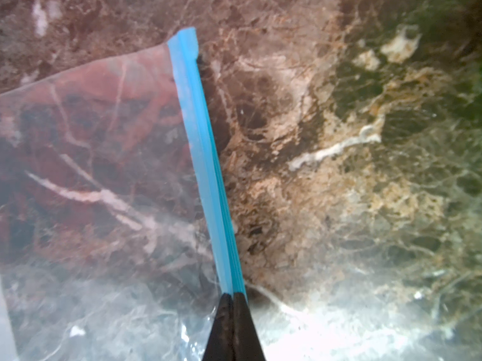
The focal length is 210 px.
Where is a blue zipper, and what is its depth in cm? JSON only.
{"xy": [182, 44], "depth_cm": 10.1}
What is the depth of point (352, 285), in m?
0.098
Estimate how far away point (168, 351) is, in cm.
10.9
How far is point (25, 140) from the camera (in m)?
0.114
